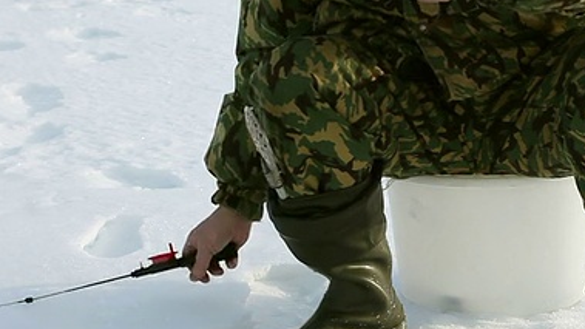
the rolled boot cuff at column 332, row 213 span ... 0.6 ft
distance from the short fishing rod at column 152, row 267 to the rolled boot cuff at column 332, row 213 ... 1.1 ft
